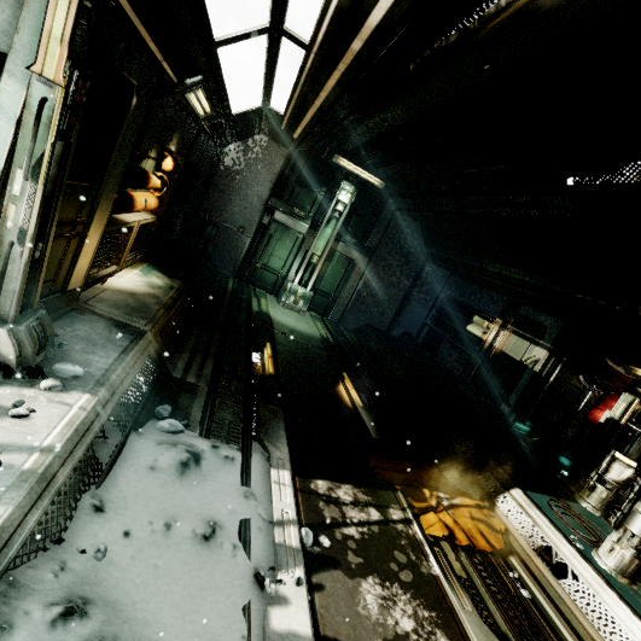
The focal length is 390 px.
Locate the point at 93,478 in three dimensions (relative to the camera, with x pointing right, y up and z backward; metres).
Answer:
(-1.58, -1.10, -2.80)

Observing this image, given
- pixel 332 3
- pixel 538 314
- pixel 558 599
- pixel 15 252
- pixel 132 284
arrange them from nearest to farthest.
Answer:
pixel 15 252 → pixel 332 3 → pixel 558 599 → pixel 132 284 → pixel 538 314

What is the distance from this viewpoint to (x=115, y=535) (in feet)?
8.33

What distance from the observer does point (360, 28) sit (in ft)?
10.5

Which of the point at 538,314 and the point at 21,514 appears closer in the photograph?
the point at 21,514

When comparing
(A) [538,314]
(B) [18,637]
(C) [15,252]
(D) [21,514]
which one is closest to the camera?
(B) [18,637]

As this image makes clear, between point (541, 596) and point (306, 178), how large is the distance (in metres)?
10.5

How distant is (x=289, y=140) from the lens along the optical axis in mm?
9563

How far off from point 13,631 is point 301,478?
8.98 feet

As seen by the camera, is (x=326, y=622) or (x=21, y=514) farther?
(x=326, y=622)

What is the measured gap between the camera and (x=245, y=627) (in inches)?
96.4

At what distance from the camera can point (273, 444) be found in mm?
4430

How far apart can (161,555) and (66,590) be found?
64 centimetres

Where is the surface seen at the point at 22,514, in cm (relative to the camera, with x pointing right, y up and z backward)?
(-156, -102, -211)

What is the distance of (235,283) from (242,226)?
1665mm

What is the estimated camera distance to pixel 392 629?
293 centimetres

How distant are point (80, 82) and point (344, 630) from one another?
3.97 metres

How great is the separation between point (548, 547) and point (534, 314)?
474 centimetres

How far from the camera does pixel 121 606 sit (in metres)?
2.19

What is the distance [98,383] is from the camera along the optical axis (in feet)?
11.0

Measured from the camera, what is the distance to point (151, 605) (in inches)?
90.3

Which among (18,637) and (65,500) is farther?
(65,500)

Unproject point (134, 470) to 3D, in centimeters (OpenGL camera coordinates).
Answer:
(-145, -117, -312)
